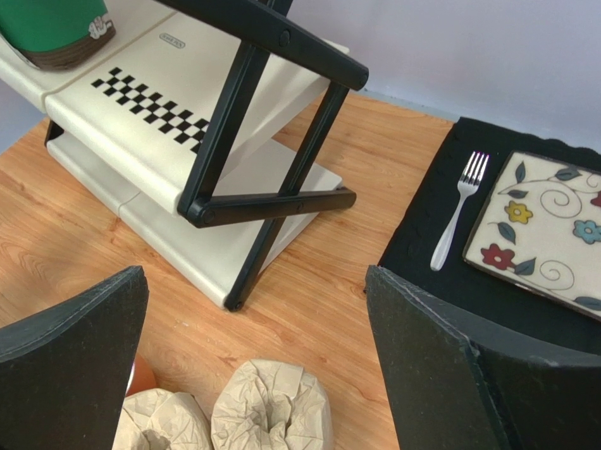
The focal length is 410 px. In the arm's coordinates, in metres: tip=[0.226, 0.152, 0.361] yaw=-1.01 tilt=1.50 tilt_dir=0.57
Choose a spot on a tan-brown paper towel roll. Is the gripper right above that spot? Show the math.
Tan-brown paper towel roll: pixel (271, 421)
Spot straight below the gripper: (291, 408)
Gap right in the picture ~ -0.017 m
Gap up in the picture ~ -0.006 m
Picture right, in the arm's axes = (cos(yaw), sin(yaw)) = (cos(-1.01), sin(-1.01)) = (0.532, -0.847)
Picture up, in the arm's axes = (-sin(yaw), cos(yaw)) = (0.847, 0.532)
Move = gap right * picture right + gap up * picture up = -0.017 * (0.532, -0.847) + (-0.006) * (0.847, 0.532) = (-0.014, 0.011) m
Target = tip + move = (0.226, 0.152) + (-0.014, 0.011) = (0.212, 0.163) m
Length of the move = sqrt((-0.014)**2 + 0.011**2) = 0.018 m
Lined up (within 0.02 m)? 0.018 < 0.02, so yes
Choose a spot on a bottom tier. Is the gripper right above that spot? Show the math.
Bottom tier: pixel (204, 251)
Spot straight below the gripper: (291, 408)
Gap right in the picture ~ -0.111 m
Gap up in the picture ~ 0.216 m
Picture right, in the arm's axes = (cos(yaw), sin(yaw)) = (cos(-1.01), sin(-1.01)) = (0.532, -0.847)
Picture up, in the arm's axes = (-sin(yaw), cos(yaw)) = (0.847, 0.532)
Move = gap right * picture right + gap up * picture up = -0.111 * (0.532, -0.847) + 0.216 * (0.847, 0.532) = (0.124, 0.209) m
Target = tip + move = (0.226, 0.152) + (0.124, 0.209) = (0.350, 0.361) m
Length of the move = sqrt(0.124**2 + 0.209**2) = 0.243 m
Lined up (within 0.02 m)? 0.243 >= 0.02, so no
